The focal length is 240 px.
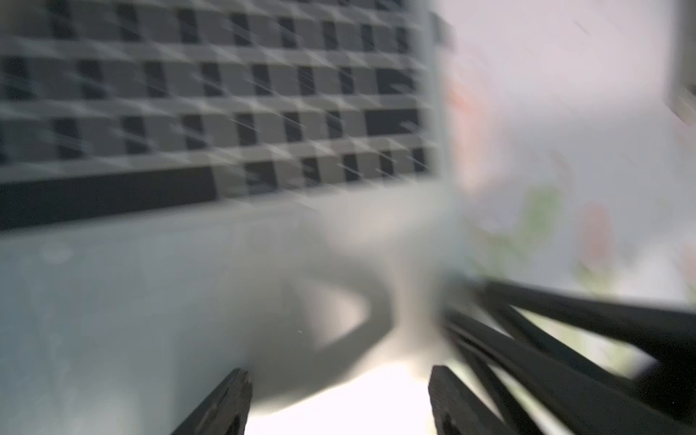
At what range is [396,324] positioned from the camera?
121 mm

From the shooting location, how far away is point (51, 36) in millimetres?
81

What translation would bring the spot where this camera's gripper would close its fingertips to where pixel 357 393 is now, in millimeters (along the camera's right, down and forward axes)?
(8, 20, 19)

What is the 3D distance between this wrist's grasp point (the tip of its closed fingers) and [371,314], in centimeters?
2.9

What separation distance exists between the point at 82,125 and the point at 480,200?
18.2 centimetres

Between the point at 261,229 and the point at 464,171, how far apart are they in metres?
0.11

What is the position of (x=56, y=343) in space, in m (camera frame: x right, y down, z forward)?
(-0.097, 0.035, 0.083)

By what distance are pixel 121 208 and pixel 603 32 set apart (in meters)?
0.31

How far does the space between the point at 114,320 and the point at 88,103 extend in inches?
2.81

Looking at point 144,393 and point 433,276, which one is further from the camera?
point 433,276

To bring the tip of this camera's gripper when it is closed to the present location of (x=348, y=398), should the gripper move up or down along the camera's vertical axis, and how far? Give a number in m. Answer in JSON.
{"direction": "down", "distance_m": 0.022}

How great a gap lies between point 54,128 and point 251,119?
0.204 ft

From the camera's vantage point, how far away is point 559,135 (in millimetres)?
166

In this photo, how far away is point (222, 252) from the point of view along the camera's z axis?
0.318 ft

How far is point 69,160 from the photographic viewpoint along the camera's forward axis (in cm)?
8.2

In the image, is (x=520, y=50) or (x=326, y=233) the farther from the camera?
(x=520, y=50)

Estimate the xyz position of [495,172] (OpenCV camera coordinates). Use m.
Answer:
(0.094, -0.034, 0.148)

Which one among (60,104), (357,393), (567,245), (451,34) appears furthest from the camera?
(567,245)

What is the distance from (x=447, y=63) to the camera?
0.438 ft

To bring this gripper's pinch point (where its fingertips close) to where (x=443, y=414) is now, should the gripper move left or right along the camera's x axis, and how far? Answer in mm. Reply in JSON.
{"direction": "right", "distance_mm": 35}

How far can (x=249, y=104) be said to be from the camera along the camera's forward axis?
0.328 feet

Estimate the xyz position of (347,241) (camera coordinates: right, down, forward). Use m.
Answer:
(0.003, 0.004, 0.113)

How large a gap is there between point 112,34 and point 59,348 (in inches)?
4.07

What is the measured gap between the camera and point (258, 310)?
10.1 cm

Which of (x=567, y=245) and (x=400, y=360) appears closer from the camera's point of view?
(x=400, y=360)

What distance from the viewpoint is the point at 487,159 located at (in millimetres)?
146

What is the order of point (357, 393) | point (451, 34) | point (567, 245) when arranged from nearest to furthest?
point (357, 393) < point (451, 34) < point (567, 245)
